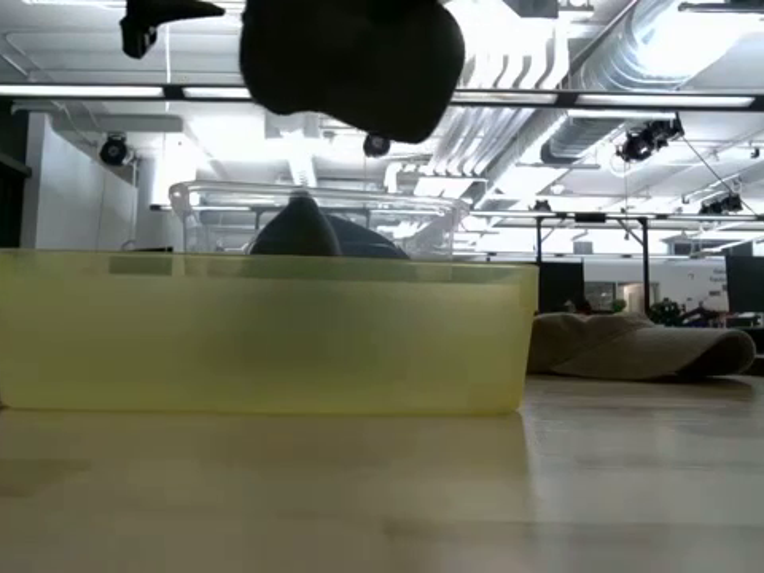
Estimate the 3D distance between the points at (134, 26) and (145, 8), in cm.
2.2
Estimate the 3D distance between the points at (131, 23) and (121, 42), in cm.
2.8
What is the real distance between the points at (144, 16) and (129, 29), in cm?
1.9
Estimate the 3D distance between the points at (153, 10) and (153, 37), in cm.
7.0
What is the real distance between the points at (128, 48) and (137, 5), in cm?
4.3
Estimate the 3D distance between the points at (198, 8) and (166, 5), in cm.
3.0
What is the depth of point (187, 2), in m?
0.508
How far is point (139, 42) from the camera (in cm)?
52.0
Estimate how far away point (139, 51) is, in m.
0.527
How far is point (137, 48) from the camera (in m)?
0.525
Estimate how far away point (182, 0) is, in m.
0.510
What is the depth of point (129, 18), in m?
0.510
